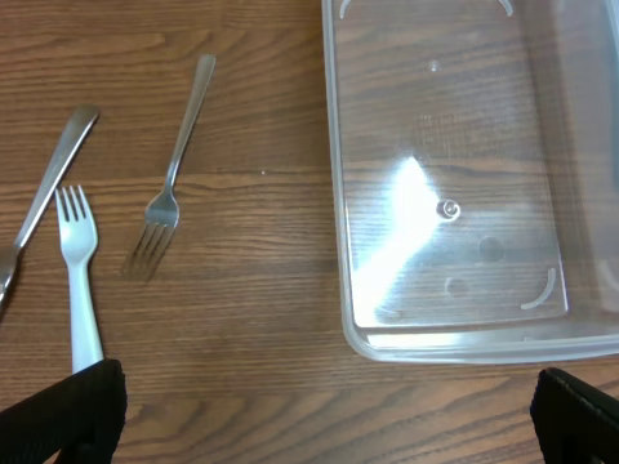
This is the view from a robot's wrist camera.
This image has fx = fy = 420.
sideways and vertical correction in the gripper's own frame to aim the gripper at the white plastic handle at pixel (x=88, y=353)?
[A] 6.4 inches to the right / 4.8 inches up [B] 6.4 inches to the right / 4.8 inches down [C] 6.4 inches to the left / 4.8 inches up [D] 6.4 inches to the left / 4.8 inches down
[D] 6.4 inches to the left / 4.8 inches down
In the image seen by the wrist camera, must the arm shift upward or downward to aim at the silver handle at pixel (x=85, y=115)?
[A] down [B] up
[B] up
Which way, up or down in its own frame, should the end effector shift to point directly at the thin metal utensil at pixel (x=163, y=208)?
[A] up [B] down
[B] down
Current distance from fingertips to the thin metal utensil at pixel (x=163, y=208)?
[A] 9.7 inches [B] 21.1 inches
[A] 9.7 inches
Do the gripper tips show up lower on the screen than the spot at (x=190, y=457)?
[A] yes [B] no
[B] no
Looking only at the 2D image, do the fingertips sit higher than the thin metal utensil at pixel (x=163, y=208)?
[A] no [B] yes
[A] no
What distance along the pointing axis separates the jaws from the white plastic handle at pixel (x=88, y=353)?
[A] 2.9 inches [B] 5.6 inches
[B] 5.6 inches
